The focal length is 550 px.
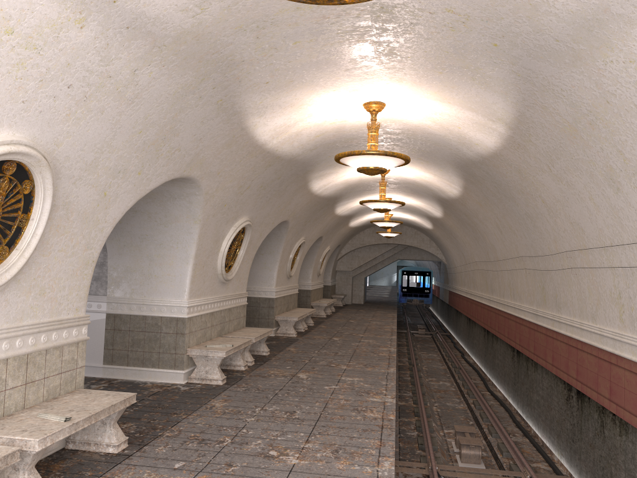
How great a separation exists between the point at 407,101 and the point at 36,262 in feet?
15.5

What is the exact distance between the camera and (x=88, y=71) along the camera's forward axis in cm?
406

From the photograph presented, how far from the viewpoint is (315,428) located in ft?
20.3

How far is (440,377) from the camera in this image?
15.5 m

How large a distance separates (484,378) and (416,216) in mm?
7334

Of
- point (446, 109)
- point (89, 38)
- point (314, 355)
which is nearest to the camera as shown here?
point (89, 38)

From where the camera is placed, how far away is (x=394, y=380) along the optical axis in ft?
29.8

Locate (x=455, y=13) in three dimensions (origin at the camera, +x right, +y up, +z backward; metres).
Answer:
(1.12, 1.84, -4.49)

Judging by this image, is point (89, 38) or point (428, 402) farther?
point (428, 402)

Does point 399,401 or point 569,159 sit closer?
point 569,159

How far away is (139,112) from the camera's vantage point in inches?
195

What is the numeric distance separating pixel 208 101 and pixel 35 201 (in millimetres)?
2022

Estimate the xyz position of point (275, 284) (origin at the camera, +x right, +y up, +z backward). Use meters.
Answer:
(-1.12, -1.18, -14.23)

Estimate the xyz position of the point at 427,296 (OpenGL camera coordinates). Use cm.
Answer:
(715, -377, -3614)

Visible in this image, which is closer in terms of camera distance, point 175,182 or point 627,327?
point 627,327

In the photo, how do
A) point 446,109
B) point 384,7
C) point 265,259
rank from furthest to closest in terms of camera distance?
1. point 265,259
2. point 446,109
3. point 384,7

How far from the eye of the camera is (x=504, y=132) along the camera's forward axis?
673 cm

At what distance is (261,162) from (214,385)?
3.40m

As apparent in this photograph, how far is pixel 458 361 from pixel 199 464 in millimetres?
12551

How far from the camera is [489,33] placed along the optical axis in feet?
15.1

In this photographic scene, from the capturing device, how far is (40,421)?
436 centimetres

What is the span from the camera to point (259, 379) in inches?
344

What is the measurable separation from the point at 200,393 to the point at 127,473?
3.00 meters
